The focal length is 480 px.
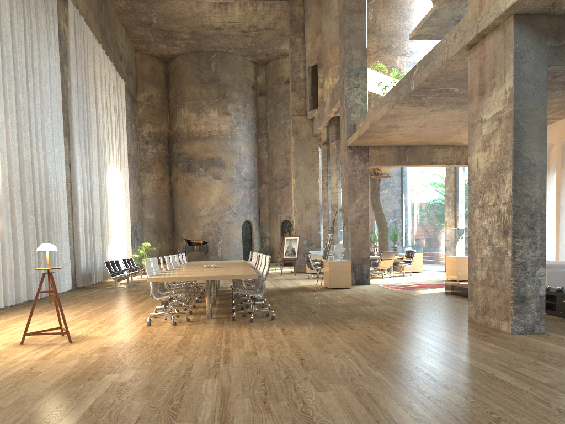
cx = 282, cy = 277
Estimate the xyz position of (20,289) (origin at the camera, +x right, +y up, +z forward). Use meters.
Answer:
(-5.59, -0.24, 10.34)

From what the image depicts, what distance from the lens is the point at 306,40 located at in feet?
65.0

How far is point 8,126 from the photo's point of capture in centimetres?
1008

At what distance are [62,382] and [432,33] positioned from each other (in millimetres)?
11444

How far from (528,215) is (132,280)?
1392 centimetres

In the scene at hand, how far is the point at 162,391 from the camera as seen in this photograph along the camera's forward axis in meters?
4.00

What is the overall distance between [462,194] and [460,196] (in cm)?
20

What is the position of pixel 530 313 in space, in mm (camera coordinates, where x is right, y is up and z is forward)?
(3081, -443, 6024)

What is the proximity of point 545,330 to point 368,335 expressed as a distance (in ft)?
7.48

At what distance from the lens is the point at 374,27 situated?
1608 cm

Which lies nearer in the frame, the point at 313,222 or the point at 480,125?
the point at 480,125

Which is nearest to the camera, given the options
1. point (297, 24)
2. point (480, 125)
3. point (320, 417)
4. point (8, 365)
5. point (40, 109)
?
point (320, 417)

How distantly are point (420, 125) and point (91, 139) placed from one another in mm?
10927

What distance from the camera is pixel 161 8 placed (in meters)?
21.1

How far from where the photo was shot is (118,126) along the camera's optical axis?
2033 centimetres

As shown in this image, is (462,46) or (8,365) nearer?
(8,365)

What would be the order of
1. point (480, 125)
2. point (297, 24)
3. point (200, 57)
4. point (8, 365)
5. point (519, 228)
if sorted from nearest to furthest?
point (8, 365) → point (519, 228) → point (480, 125) → point (297, 24) → point (200, 57)

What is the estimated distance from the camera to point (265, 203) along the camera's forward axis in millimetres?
28542

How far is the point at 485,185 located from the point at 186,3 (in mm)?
18883

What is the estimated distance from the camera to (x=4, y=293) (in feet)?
32.0

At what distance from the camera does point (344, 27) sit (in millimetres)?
13253

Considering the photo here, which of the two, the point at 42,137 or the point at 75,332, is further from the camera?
the point at 42,137

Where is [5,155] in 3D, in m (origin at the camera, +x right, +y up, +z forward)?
(-5.66, 2.50, 9.92)
